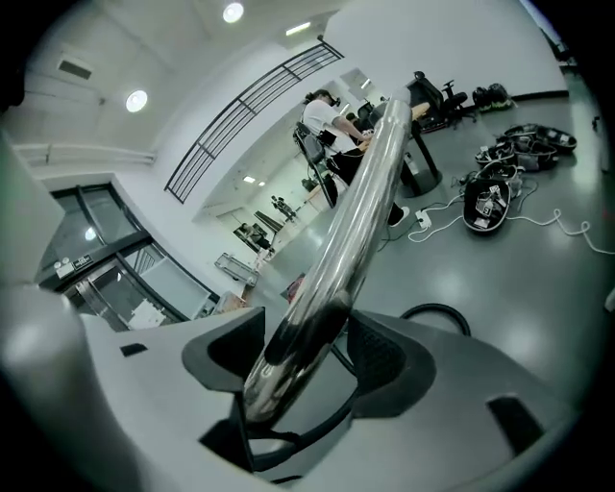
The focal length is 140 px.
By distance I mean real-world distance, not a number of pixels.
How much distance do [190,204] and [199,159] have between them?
122.6cm

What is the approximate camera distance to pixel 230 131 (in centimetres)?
297.4

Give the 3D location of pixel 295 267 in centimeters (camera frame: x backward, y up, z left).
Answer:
(-250.7, -48.2, 13.3)

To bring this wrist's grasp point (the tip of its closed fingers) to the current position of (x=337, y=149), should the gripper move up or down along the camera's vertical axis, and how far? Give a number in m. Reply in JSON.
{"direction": "up", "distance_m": 0.777}

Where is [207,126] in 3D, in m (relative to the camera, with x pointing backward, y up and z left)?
(-2.818, 2.998, 2.526)

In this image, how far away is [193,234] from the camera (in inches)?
127.12

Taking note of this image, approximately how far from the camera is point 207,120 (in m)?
2.76

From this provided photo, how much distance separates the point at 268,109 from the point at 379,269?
13.709ft

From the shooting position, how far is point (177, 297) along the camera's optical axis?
215.0 centimetres

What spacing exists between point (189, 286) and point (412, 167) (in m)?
4.61

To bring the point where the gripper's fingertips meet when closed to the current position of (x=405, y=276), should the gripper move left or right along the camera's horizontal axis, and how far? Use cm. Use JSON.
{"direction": "right", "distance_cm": 74.1}

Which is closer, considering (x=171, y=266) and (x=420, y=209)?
(x=420, y=209)

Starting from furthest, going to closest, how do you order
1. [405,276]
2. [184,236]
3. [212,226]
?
[212,226]
[184,236]
[405,276]

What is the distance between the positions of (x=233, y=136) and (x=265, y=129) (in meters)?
0.86

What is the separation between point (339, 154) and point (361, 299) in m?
1.17

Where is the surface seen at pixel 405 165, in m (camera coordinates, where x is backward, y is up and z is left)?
(-1.224, 0.770, -1.065)

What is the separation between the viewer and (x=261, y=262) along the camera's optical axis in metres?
4.46

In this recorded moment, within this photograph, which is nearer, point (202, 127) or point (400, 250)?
point (400, 250)

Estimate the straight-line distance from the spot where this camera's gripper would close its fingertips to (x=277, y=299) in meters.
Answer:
2.23

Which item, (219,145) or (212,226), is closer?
(219,145)

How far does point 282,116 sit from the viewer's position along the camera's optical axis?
115.21 inches

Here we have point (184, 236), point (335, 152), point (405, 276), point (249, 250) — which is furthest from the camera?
point (249, 250)

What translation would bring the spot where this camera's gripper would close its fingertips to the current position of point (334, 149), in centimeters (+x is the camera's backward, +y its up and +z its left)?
(-93.0, 77.6, -26.1)

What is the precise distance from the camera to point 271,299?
2.26 metres

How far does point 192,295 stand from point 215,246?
5.091 feet

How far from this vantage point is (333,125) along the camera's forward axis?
0.98 m

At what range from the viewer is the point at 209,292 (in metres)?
2.87
